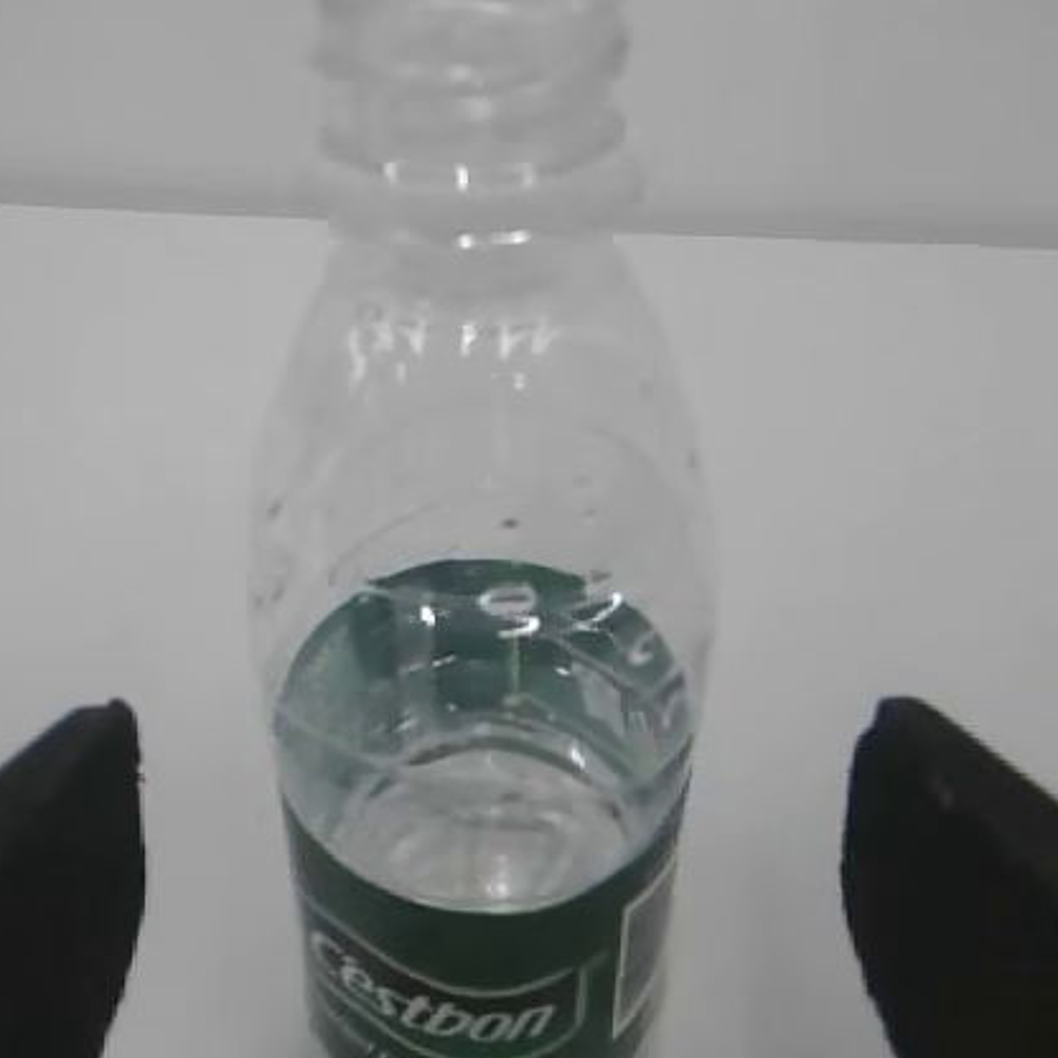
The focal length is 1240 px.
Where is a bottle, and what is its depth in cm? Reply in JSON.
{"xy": [499, 438], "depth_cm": 36.4}
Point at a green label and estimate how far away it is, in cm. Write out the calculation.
Location: (471, 1023)
Edges: (306, 975), (660, 968)
Size in the image = sqrt((660 - 306)**2 + (975 - 968)**2) = 354 px
Real size ~ 4.9 cm
Depth = focal length * real size / size in the image = 1240 * 4.9 / 354 = 17.2 cm
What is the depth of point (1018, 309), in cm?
41.7
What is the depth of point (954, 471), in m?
0.35
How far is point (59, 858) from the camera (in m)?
0.09
